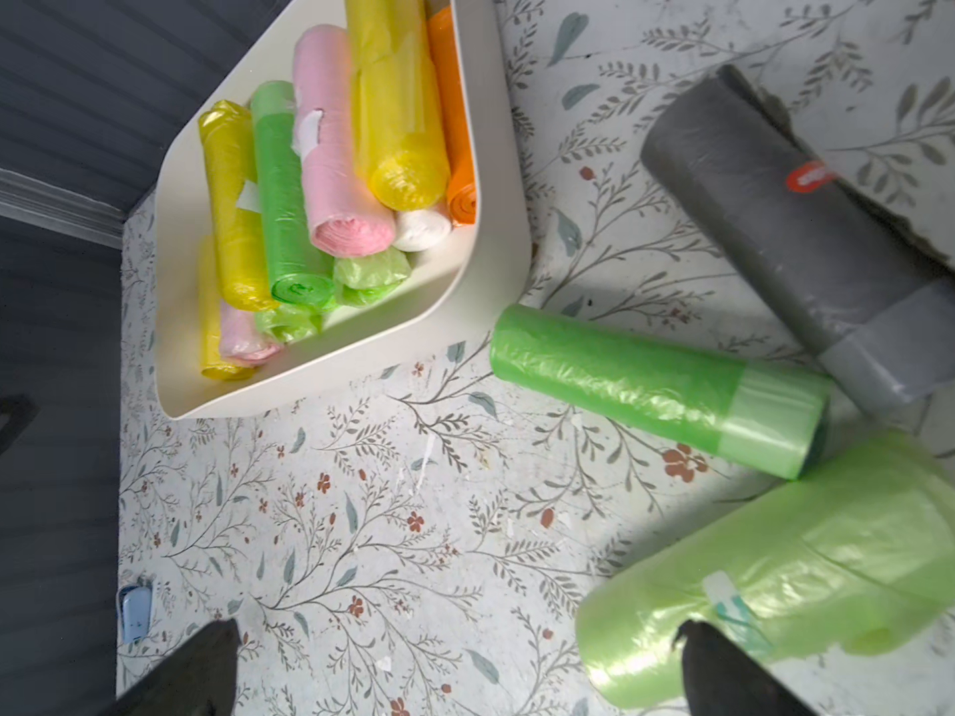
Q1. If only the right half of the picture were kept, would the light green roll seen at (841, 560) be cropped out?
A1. no

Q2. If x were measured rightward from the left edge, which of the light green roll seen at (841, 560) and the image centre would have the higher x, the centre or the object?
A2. the object

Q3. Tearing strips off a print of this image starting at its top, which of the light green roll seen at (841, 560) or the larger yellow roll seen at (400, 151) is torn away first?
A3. the larger yellow roll

